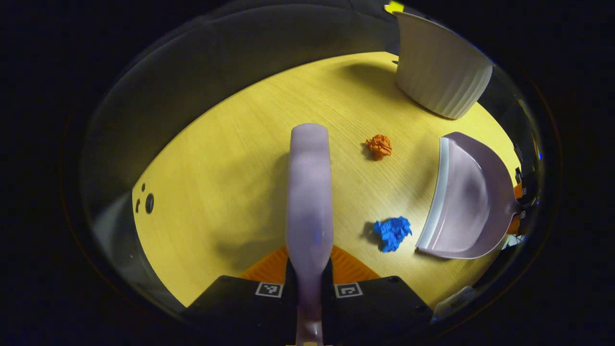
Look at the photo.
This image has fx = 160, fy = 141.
Tell me which of the point at column 189, row 141 and the point at column 425, row 100 is more distant from the lens. -> Probably the point at column 189, row 141.
From where this photo was taken, how far away is the point at column 193, row 117? Report lengths in cm. No need to be exact. -> 25 centimetres from the camera.
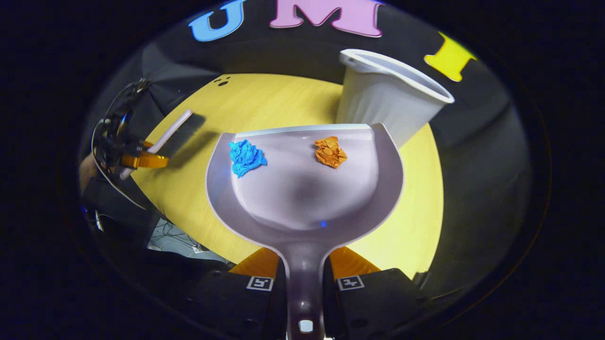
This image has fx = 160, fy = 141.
Tell me which of the point at column 292, row 140 and the point at column 256, row 273 is more distant from the lens. -> Probably the point at column 292, row 140.
From where this photo was taken, how far away is the point at column 273, row 175? Report lengths in cm. No need to be exact. -> 18 centimetres from the camera.
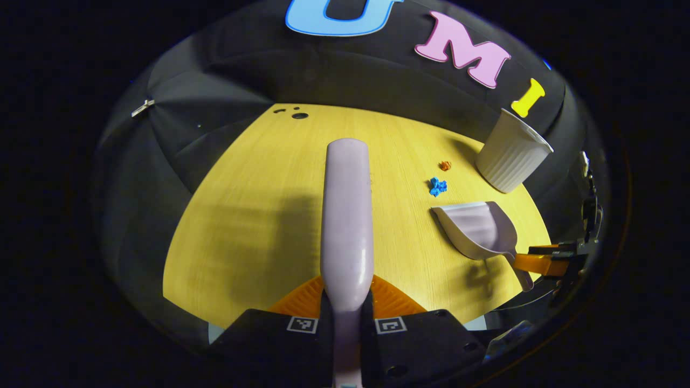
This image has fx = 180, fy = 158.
Tell me which of the point at column 446, row 136 and the point at column 291, row 134 is more distant from the lens. -> Probably the point at column 446, row 136.
From where this photo was taken, how far away is the point at column 289, row 274? Report lengths in cm. No need to be exact. -> 21 centimetres from the camera.
